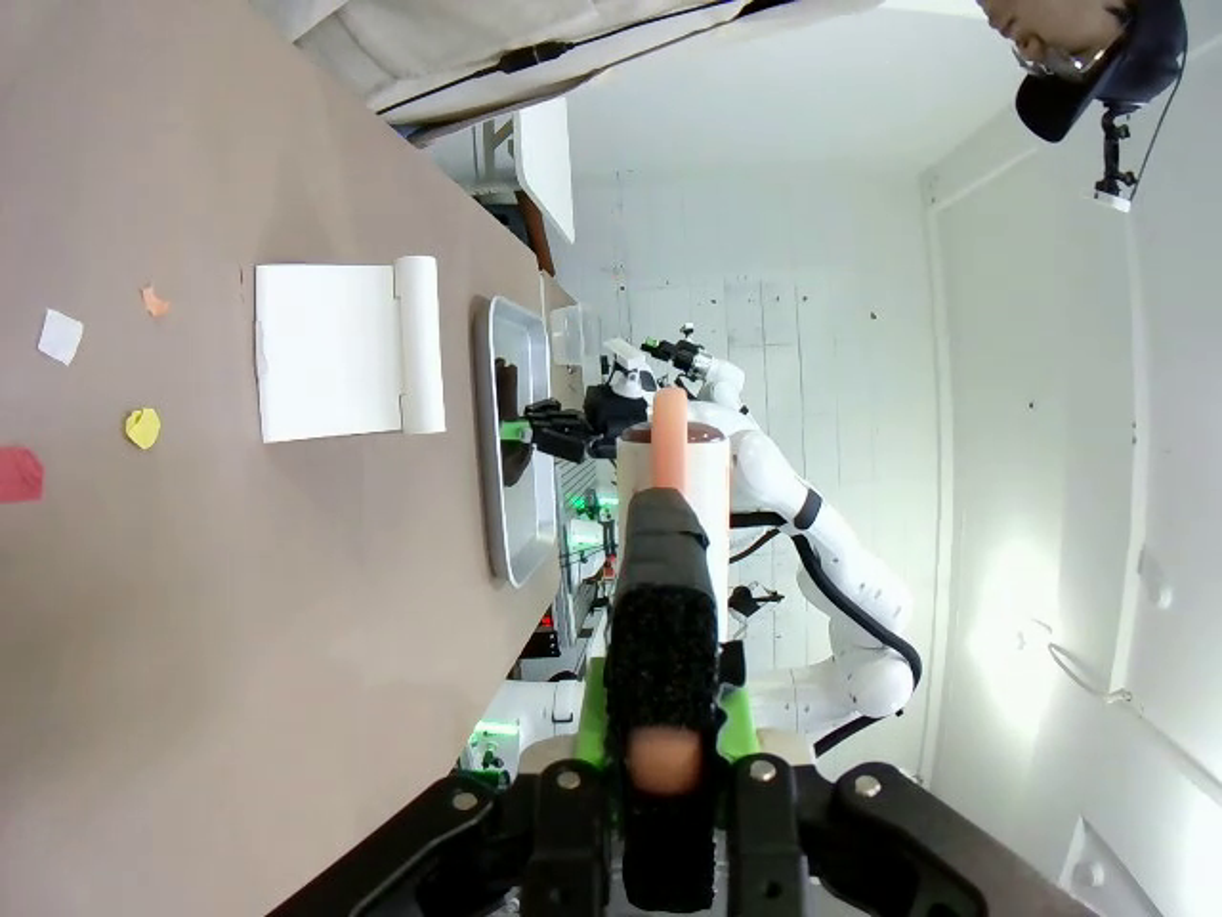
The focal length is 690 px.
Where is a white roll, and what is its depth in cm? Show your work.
Position in the image: (422, 402)
Edges: (413, 256), (423, 431)
Size in pixels = √((423 - 413)² + (431 - 256)²) = 175 px
Actual size ≈ 10.6 cm
Distance from the camera = focal length · actual size / size in pixels = 690 · 10.6 / 175 = 41.8 cm
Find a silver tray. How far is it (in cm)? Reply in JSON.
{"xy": [506, 524], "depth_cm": 87.5}
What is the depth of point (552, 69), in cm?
59.5
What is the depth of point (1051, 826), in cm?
230.5
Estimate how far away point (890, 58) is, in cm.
230.2
